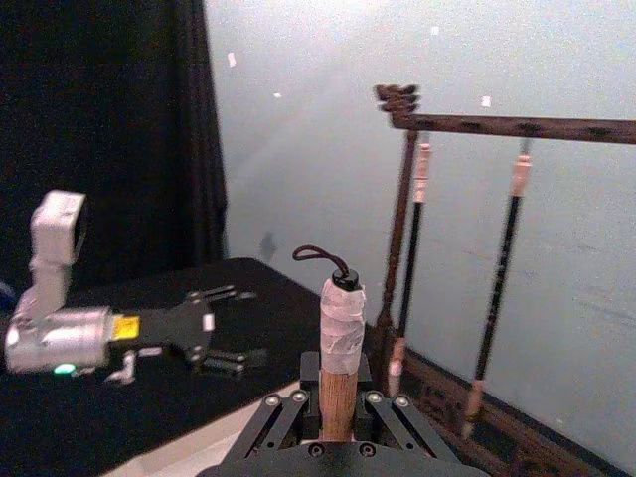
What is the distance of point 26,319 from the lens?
33.0cm

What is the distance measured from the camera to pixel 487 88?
44.6cm

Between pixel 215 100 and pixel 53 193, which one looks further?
pixel 215 100

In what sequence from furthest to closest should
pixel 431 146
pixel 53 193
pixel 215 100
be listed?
pixel 215 100 → pixel 431 146 → pixel 53 193

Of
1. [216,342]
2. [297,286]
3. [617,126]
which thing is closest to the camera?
[617,126]

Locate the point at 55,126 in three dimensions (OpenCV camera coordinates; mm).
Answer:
(-545, -235, 810)

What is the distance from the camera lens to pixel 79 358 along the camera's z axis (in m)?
0.354

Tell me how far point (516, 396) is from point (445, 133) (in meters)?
0.341

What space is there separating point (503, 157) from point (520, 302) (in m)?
0.172

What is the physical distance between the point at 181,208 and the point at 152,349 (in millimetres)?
692

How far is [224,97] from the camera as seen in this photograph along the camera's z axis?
0.937 m

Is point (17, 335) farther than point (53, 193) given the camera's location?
Yes

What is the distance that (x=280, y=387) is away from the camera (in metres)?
0.510

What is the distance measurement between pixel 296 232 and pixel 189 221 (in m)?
0.362

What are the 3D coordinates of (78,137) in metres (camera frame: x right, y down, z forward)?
(-0.514, -0.219, 0.839)

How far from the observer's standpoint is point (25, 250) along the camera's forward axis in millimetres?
828

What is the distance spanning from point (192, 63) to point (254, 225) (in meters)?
0.413

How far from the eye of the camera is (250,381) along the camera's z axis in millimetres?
524

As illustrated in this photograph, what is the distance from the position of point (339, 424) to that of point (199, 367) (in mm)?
272

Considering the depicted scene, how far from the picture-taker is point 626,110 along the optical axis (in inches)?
13.86

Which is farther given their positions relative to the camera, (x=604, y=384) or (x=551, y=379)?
(x=551, y=379)

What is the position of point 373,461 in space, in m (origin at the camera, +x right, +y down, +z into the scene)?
(0.014, 0.055, 0.097)

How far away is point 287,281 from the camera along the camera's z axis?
82.9 cm
